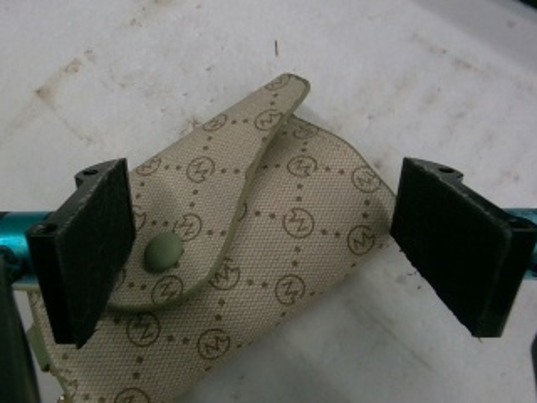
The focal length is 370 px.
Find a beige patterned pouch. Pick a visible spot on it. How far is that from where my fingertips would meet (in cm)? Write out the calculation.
Where the fingertips would meet: at (263, 222), depth ~ 11.2 cm
Beige patterned pouch: at (271, 197), depth ~ 9.9 cm
Ahead = object depth - fingertip depth = 9.9 - 11.2 = -1.3 cm
Right of the fingertips ~ 0.1 cm
Down from the fingertips ~ -0.8 cm
Straight-line distance = sqrt(ahead**2 + right**2 + down**2) = sqrt((-1.3)**2 + 0.1**2 + (-0.8)**2) = 1.5 cm
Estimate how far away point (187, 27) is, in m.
0.159
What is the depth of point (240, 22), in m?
0.157
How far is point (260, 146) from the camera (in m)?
0.101
